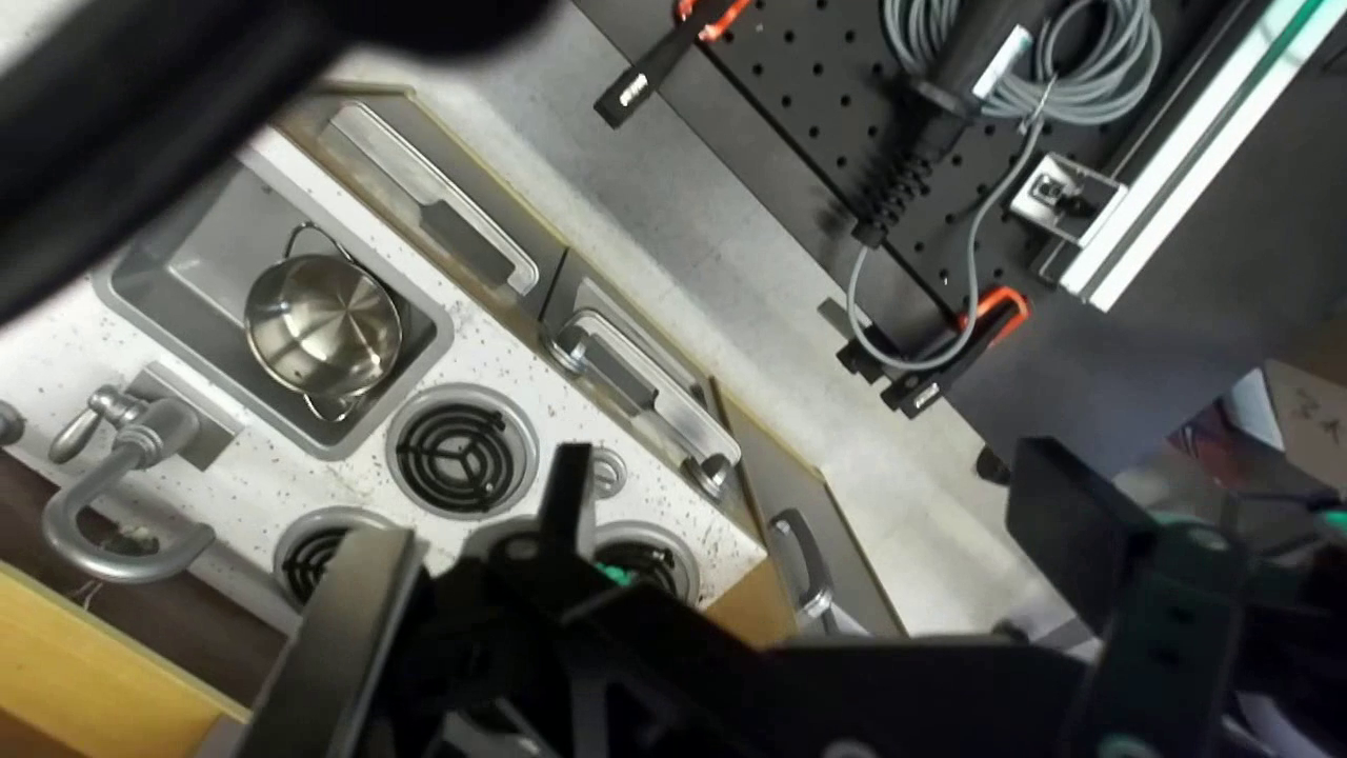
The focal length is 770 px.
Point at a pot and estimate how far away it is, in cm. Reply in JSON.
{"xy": [322, 328], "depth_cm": 64.9}
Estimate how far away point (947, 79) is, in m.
0.444
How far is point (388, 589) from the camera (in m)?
0.102
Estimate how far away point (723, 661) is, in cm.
8.4
